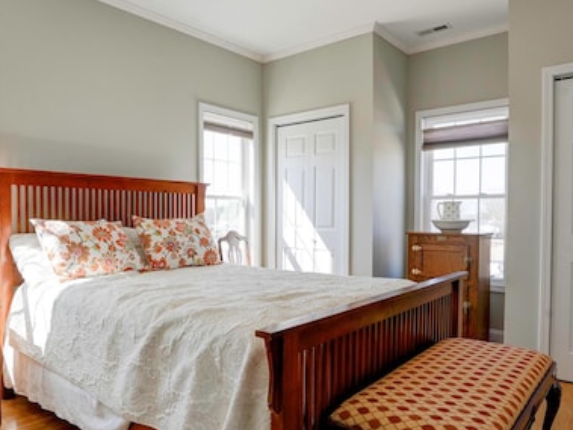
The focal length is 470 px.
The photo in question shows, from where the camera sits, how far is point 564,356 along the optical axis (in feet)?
11.0

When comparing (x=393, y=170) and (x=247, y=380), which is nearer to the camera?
(x=247, y=380)

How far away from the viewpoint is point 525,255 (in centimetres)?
348

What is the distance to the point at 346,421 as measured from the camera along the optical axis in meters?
1.54

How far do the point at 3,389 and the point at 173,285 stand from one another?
1.39 meters

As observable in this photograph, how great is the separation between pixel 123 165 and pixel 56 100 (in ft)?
2.27

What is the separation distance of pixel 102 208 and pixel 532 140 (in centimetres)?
315

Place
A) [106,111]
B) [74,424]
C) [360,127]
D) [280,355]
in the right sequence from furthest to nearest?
[360,127]
[106,111]
[74,424]
[280,355]

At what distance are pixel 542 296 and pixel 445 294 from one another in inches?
49.1

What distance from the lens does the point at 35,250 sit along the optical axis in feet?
9.09

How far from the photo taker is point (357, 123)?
4371mm

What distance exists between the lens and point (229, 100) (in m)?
4.67

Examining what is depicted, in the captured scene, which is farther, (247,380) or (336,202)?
(336,202)

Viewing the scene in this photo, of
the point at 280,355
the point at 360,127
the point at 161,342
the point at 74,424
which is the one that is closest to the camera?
the point at 280,355

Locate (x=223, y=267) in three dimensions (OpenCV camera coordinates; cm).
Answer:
(-46, 38, 335)

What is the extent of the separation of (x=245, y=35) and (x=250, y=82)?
0.55 m

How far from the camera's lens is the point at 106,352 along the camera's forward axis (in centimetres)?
205

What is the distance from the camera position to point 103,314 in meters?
2.12

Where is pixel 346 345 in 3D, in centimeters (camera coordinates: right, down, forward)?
(22, 49, 177)

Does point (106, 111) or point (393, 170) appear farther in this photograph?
point (393, 170)

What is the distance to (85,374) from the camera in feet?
6.96

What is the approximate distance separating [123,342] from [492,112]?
382 centimetres

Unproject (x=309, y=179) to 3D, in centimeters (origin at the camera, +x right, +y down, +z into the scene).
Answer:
(22, -35, 474)
